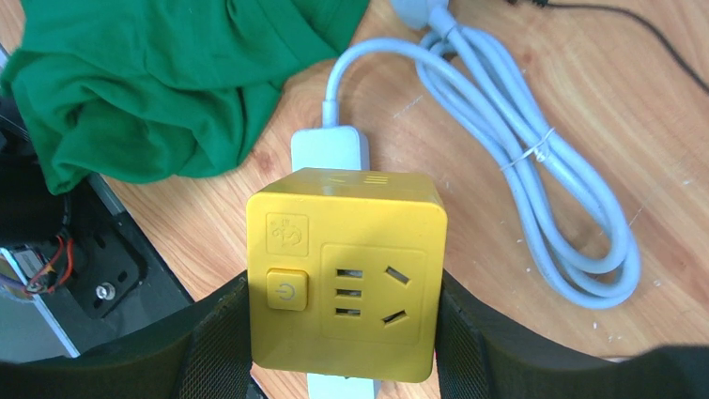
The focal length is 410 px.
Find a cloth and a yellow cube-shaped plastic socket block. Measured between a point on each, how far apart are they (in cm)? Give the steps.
Cloth: at (143, 80), depth ≈ 24.6 cm
Yellow cube-shaped plastic socket block: at (347, 225), depth ≈ 11.3 cm
Difference across the image ≈ 15.8 cm
Depth difference = 24.6 - 11.3 = 13.3 cm
Distance = √(difference across the image² + depth difference²) = √(15.8² + 13.3²) = 20.7 cm
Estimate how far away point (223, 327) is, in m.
0.104
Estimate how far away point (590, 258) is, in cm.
20.8
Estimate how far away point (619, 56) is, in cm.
21.7
